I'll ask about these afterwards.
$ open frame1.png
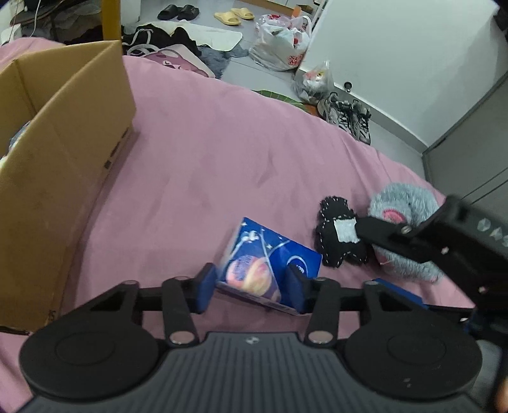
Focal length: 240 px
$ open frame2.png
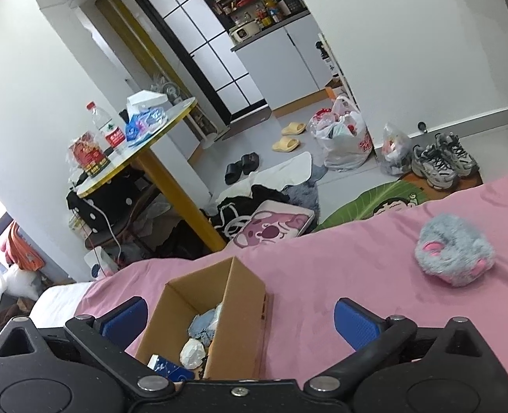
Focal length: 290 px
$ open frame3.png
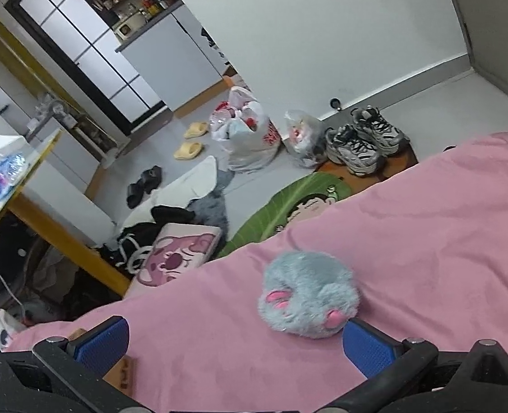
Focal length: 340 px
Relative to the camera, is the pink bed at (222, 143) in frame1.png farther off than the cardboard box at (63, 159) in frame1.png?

Yes.

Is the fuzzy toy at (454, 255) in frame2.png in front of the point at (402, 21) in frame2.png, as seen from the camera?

Yes.

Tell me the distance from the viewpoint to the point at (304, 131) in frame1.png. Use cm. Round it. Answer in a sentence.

The point at (304, 131) in frame1.png is at a depth of 24 centimetres.

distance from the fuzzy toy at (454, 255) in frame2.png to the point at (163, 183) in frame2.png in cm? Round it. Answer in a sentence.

distance from the fuzzy toy at (454, 255) in frame2.png to the point at (163, 183) in frame2.png is roughly 99 centimetres

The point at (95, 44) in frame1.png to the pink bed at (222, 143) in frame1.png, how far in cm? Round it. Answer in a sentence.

The estimated distance from the pink bed at (222, 143) in frame1.png to the point at (95, 44) in frame1.png is 15 centimetres.

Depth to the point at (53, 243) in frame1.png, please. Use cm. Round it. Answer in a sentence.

Seen from the camera, the point at (53, 243) in frame1.png lies at a depth of 10 centimetres.

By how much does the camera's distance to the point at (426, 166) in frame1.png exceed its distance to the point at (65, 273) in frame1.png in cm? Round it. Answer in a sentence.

The offset in depth of the point at (426, 166) in frame1.png relative to the point at (65, 273) in frame1.png is 96 centimetres.

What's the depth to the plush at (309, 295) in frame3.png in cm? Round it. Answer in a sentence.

The plush at (309, 295) in frame3.png lies at roughly 27 centimetres from the camera.

